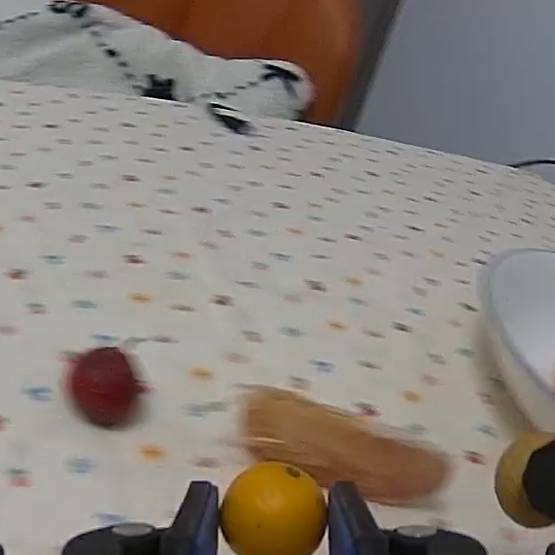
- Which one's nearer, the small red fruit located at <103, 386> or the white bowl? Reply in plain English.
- Measured from the camera, the closer of the small red fruit located at <103, 386> and the white bowl is the small red fruit.
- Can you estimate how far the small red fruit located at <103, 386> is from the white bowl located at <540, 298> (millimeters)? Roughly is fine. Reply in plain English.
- The straight-line distance between the white bowl located at <540, 298> and the small red fruit located at <103, 386> is 241 millimeters.
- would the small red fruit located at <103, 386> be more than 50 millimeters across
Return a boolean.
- false
